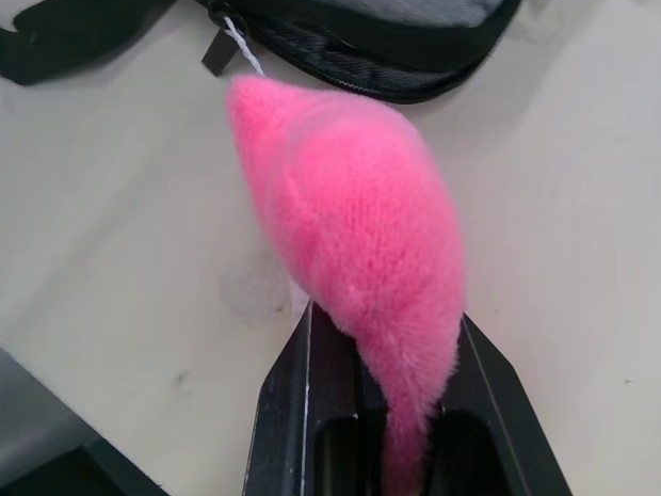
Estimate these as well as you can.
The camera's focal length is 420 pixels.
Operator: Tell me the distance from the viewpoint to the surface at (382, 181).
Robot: 6.3 centimetres
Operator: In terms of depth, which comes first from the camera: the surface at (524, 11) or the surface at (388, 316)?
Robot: The surface at (388, 316)
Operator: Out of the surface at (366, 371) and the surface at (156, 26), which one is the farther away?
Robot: The surface at (156, 26)
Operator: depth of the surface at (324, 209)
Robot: 6.2 centimetres
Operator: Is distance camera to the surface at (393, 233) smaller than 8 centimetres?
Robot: Yes
